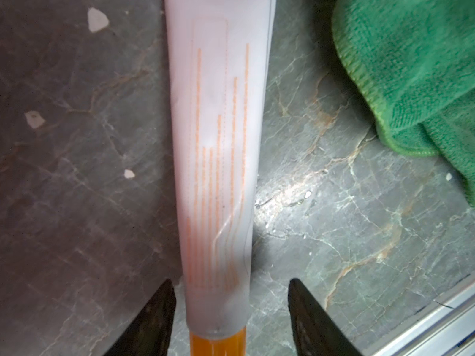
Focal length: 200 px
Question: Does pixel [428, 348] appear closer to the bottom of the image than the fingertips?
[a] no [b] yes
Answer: [b] yes

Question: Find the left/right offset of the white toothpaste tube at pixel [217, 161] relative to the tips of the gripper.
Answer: 6mm to the left

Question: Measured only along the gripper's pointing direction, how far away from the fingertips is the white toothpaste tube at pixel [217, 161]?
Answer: 12mm

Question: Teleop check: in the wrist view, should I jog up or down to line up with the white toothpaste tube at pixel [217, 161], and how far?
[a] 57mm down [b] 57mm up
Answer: [b] 57mm up

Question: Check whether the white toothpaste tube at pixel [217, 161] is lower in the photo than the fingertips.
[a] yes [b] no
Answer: [b] no

